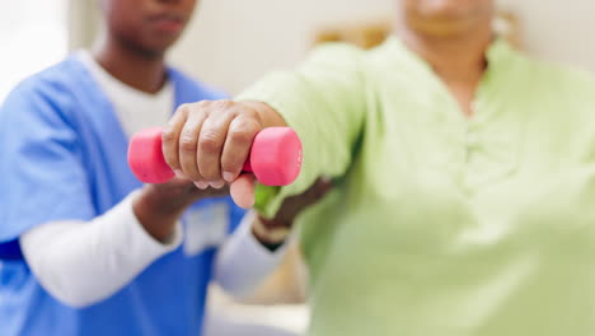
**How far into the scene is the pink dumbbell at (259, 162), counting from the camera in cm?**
82.9

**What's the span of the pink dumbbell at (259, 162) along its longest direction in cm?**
16.5

